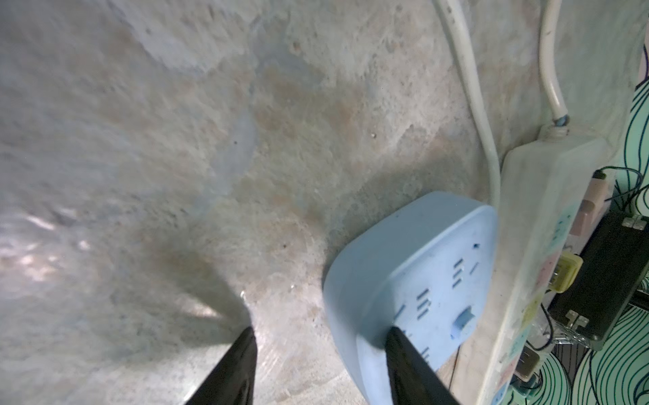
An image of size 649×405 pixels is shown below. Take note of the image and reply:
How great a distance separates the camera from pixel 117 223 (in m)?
0.062

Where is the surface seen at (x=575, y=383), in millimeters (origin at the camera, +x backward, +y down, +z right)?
(-602, 441, 681)

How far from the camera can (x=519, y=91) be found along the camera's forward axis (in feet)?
0.470

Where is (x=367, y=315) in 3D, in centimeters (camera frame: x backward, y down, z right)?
(-8.5, 3.8, 1.8)

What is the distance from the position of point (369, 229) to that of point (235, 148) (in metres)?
0.068

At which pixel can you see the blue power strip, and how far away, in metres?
(403, 259), 0.092 metres

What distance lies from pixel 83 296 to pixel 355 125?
0.330 ft

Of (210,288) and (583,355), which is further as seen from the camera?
(583,355)

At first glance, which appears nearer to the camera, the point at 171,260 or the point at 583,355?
the point at 171,260

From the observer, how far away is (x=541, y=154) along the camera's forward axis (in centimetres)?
14.4

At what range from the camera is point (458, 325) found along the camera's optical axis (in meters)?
0.132

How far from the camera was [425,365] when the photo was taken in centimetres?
7.2

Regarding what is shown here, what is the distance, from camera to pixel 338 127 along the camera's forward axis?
8.7 centimetres

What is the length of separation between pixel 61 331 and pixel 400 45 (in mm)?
142

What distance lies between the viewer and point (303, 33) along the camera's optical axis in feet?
0.233

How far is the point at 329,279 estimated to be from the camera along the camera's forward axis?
0.335ft

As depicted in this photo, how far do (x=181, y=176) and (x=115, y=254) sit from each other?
0.027m

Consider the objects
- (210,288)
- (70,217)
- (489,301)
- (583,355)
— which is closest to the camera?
(70,217)
